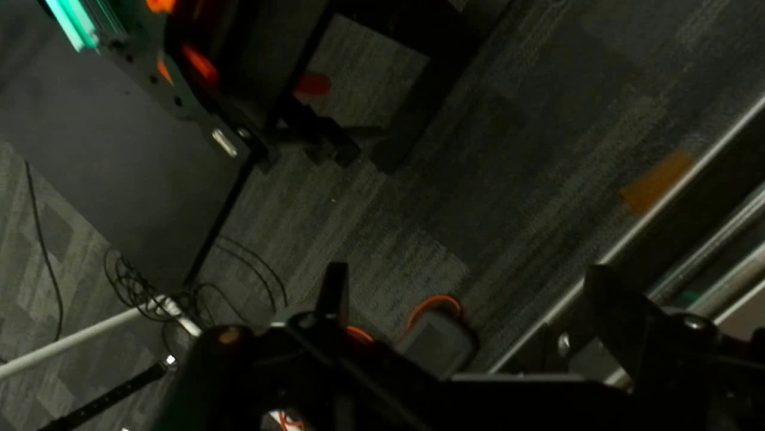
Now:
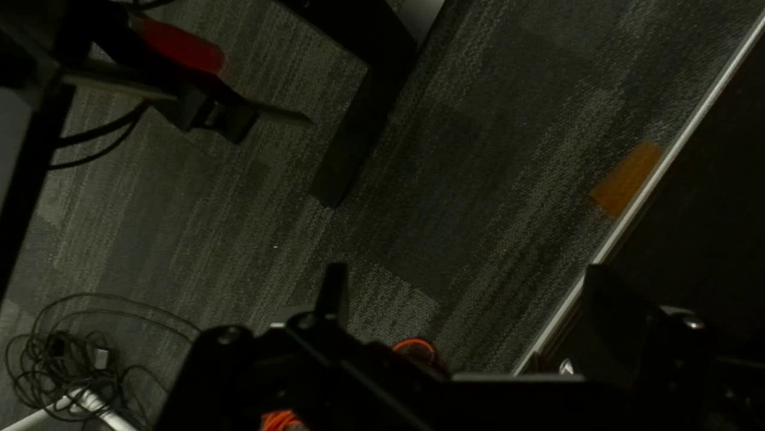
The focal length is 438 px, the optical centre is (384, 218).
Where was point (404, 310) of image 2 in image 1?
[438, 269]
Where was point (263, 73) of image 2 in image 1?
[338, 45]
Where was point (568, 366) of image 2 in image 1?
[566, 339]
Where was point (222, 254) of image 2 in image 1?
[287, 201]
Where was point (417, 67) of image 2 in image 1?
[478, 56]
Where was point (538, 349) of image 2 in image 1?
[548, 321]
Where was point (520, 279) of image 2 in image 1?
[544, 257]
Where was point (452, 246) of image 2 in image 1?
[487, 220]
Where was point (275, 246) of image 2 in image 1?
[333, 200]
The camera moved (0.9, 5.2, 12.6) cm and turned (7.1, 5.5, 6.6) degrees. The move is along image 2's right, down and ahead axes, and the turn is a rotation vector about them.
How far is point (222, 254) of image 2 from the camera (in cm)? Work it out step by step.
Match in image 1: (287, 201)
Lens distortion: small
With the camera's turn undone = (287, 201) rotated by (-7.1, -5.5, -6.6) degrees = (243, 270)
Shift in x = 243 − 222 = 21 px
Pixels from centre = 243 − 384 = -141 px
Depth = (focal length × move right − pixels from centre × move ahead) / shift = (438 × 0.9 − (-141) × 12.6) / 21 = (394.2 − (-1776.6)) / 21 = 2170.8 / 21 = 103.4 cm
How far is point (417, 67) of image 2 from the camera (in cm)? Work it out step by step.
Match in image 1: (478, 56)
Lens distortion: small
With the camera's turn undone = (478, 56) rotated by (-7.1, -5.5, -6.6) degrees = (417, 110)
Shift in y = 110 − 67 = 43 px
Pixels from centre = 110 − 218 = -108 px
Depth = (focal length × move down − pixels from centre × move ahead) / shift = (438 × 5.2 − (-108) × 12.6) / 43 = (2277.6 − (-1360.8)) / 43 = 3638.4 / 43 = 84.6 cm
